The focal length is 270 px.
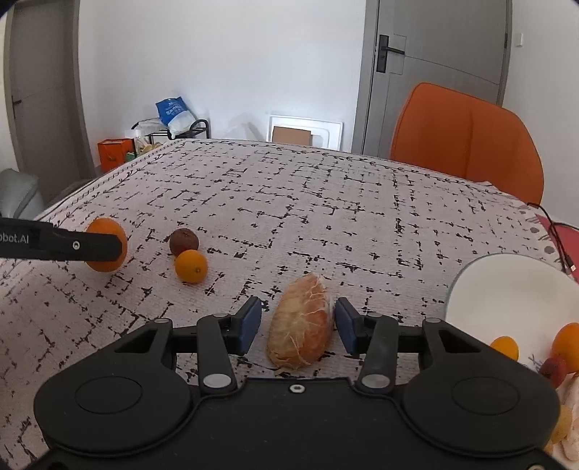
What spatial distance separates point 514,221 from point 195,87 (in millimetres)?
1960

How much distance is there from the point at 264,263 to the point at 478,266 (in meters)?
0.162

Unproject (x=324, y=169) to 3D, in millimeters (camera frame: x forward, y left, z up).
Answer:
(358, -37, 94)

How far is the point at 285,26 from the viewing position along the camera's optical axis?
124.3cm

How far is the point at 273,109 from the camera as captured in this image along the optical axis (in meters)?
1.579

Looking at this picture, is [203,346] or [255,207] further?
[255,207]

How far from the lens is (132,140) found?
1809 millimetres

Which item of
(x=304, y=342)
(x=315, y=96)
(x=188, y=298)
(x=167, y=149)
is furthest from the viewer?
(x=315, y=96)

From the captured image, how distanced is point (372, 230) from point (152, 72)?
217.8 centimetres

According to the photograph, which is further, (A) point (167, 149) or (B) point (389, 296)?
(A) point (167, 149)

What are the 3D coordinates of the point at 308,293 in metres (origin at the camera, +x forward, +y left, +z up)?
(0.132, -0.005, -0.027)

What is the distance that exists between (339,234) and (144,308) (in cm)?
17.4

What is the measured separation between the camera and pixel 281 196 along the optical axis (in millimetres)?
291

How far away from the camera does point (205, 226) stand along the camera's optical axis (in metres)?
0.239

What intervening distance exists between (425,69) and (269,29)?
95.0 cm

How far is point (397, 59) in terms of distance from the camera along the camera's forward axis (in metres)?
1.185

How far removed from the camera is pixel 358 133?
1.504 m

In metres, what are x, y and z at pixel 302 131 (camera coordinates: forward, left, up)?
(1.565, -0.030, 0.655)

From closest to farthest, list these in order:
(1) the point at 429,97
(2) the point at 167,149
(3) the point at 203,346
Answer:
(3) the point at 203,346 → (2) the point at 167,149 → (1) the point at 429,97

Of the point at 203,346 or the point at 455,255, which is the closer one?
the point at 203,346

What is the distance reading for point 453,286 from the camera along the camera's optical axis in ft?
0.468

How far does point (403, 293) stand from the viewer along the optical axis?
188 millimetres

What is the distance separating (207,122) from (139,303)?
1827 millimetres
